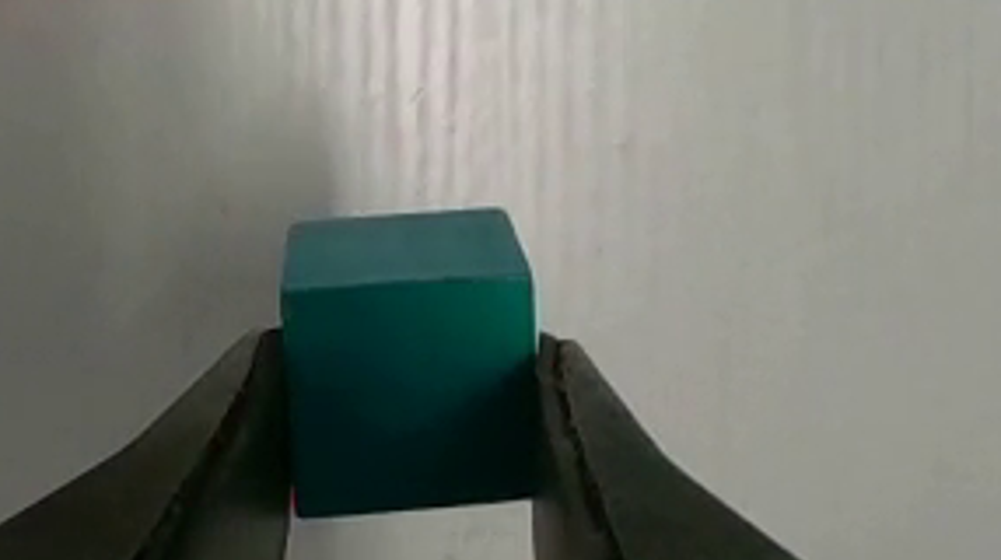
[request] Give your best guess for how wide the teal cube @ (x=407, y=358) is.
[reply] approximately 0.025 m
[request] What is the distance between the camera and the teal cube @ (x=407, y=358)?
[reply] approximately 0.138 m
